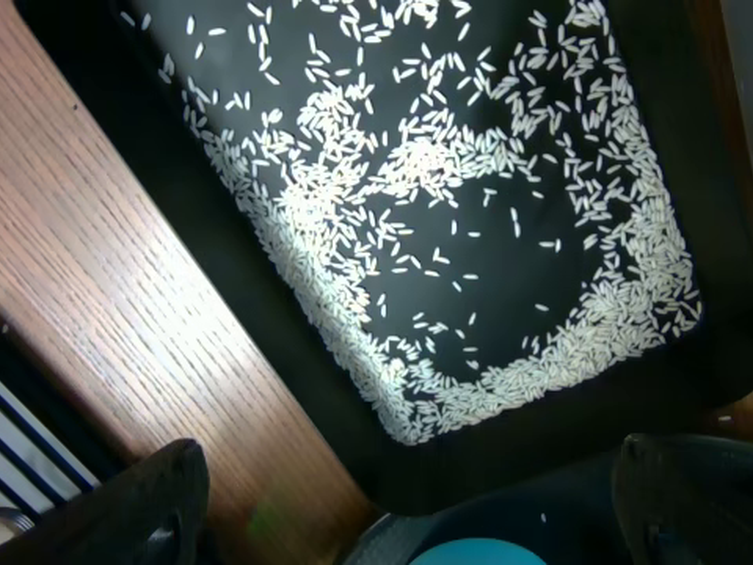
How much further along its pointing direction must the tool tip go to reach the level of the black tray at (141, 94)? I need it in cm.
13.7
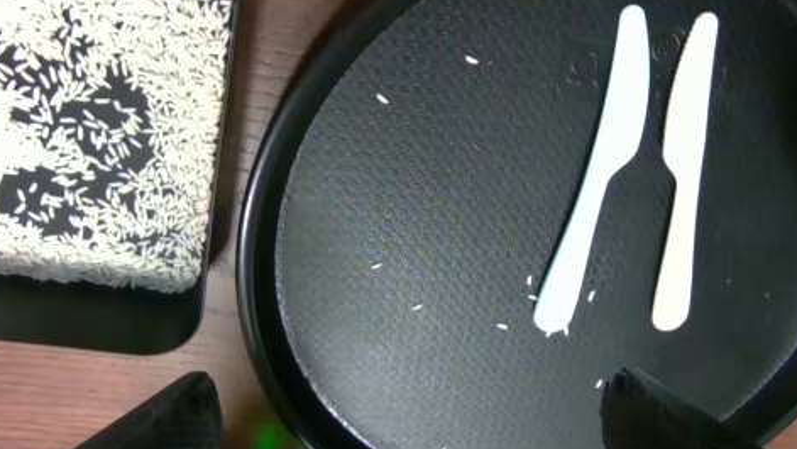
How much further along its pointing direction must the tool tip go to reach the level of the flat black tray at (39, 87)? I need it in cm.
16.0
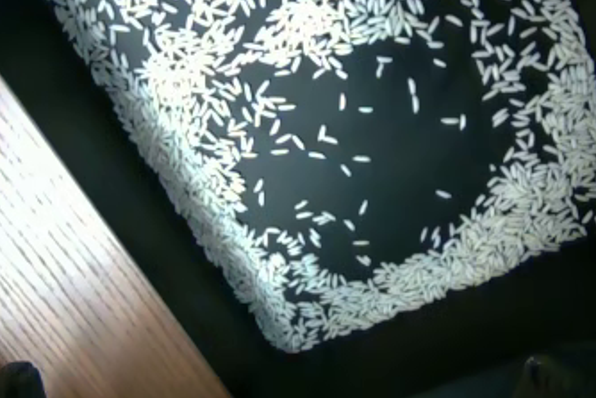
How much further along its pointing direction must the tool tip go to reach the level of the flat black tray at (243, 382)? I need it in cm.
11.0
